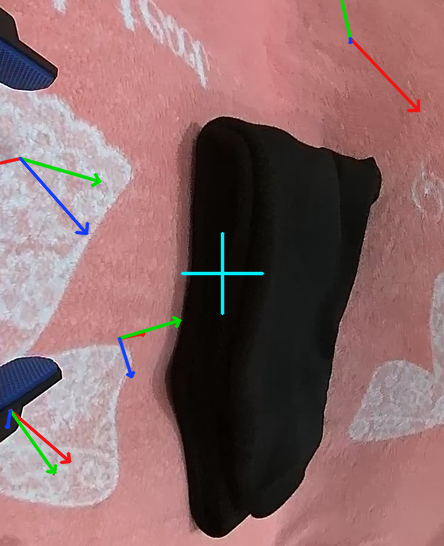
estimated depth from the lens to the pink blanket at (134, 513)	19.6cm
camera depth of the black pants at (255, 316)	20.9cm
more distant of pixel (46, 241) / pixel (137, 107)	Pixel (137, 107)
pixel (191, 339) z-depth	23.3cm
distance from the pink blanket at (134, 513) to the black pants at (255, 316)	15.5cm
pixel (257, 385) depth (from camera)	22.9cm
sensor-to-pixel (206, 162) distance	21.4cm
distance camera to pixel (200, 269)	22.5cm
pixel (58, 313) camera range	15.6cm
